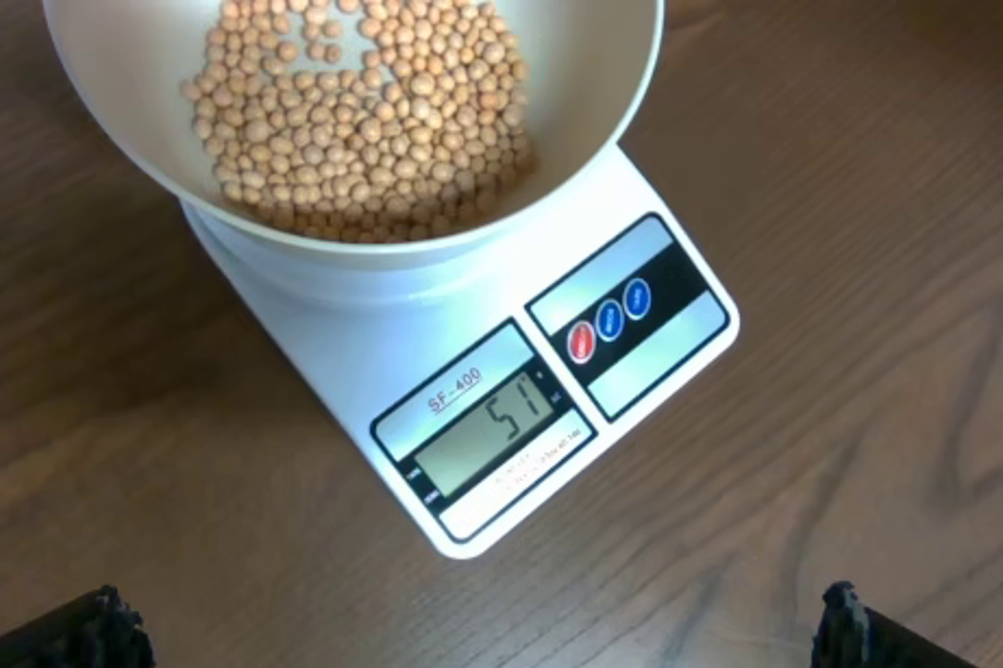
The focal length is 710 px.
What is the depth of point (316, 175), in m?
0.23
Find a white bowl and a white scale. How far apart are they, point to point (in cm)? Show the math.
White bowl: pixel (127, 42), depth ≈ 20.7 cm
White scale: pixel (490, 362), depth ≈ 26.1 cm
Difference across the image ≈ 14.2 cm
Depth difference = 26.1 - 20.7 = 5.4 cm
Straight-line distance = √(difference across the image² + depth difference²) = √(14.2² + 5.4²) = 15.2 cm
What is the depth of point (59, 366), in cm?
25.9
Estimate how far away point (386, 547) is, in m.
0.26
